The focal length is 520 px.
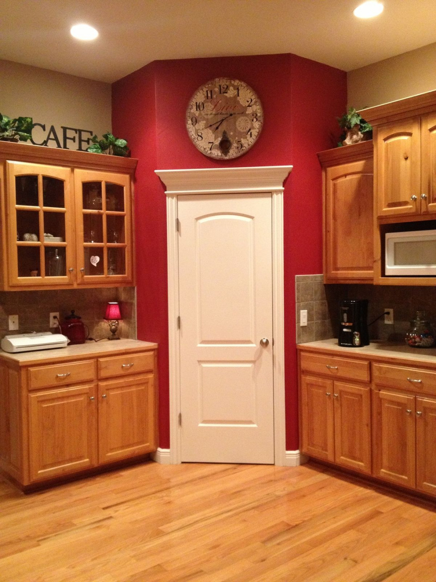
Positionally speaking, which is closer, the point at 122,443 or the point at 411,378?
the point at 411,378

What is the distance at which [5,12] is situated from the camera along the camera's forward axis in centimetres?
300

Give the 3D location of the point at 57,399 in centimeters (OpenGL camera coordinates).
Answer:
(-105, -71, -337)

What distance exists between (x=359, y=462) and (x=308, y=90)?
2.60m

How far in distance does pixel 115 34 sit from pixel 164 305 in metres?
1.83

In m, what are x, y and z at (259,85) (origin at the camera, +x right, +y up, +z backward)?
(0.30, 1.46, -3.66)

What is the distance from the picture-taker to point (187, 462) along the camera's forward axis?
3.80 meters

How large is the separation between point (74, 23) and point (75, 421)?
253 cm

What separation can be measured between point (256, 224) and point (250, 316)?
25.8 inches

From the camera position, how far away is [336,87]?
155 inches

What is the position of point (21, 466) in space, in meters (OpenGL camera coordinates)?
(-1.24, -1.11, -3.26)

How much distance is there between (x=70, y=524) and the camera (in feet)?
9.52

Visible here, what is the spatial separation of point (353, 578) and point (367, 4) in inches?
120

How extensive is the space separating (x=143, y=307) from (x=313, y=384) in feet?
4.52

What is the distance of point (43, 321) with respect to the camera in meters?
3.85

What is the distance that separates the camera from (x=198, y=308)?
374cm

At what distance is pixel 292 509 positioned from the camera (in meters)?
3.03

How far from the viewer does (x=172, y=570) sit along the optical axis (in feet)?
8.02

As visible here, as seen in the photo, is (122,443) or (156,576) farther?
(122,443)

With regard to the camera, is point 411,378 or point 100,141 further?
point 100,141

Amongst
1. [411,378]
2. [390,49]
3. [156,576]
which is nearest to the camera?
[156,576]

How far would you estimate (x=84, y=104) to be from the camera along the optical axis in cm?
406

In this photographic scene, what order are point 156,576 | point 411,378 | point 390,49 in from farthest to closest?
1. point 390,49
2. point 411,378
3. point 156,576
